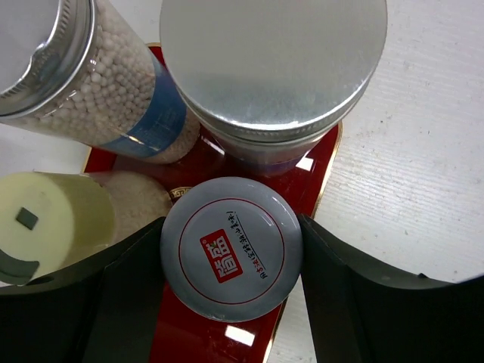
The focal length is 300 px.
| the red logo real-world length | 20 mm |
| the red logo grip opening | 10 mm |
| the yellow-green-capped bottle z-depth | 119 mm |
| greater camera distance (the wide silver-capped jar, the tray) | the tray |
